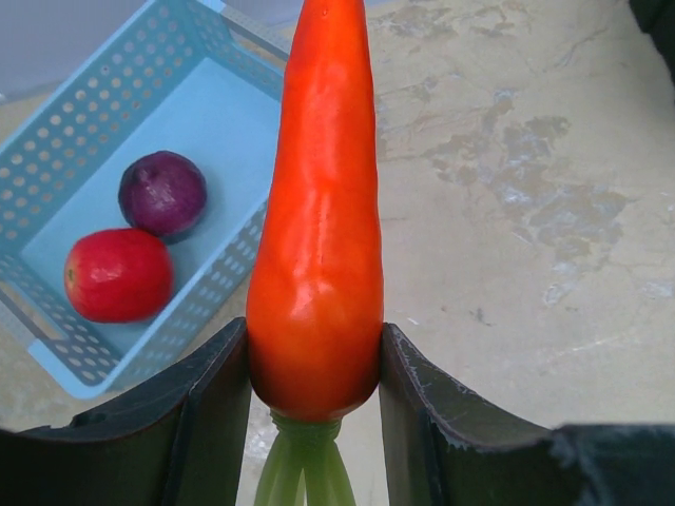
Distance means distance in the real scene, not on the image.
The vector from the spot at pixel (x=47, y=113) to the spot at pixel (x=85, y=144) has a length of 4.6 cm.
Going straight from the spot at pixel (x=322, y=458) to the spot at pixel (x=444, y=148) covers 33.5 cm.
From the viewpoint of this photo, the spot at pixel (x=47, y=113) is 37.4 cm away.
